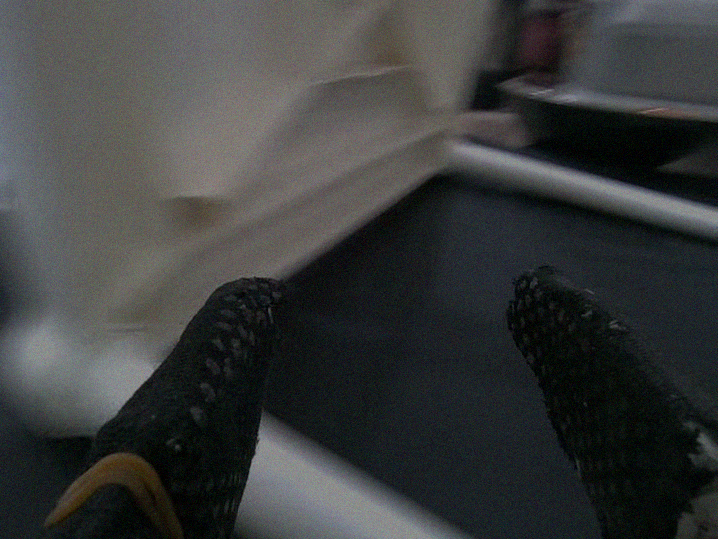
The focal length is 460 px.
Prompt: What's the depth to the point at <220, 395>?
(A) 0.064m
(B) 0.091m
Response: (A)

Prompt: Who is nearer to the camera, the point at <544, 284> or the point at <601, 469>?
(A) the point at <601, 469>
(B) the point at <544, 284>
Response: (A)

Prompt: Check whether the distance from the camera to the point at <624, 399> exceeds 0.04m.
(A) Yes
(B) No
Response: (A)

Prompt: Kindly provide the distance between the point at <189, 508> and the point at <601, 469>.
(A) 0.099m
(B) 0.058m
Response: (B)

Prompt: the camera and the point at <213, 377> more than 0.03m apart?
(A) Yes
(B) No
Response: (A)

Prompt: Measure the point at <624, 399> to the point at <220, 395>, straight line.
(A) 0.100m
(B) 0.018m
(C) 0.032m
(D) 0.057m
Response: (D)

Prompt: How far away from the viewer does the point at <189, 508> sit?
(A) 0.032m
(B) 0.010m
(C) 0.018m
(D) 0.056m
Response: (D)

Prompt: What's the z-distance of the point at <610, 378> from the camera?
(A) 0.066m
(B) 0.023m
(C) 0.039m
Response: (A)

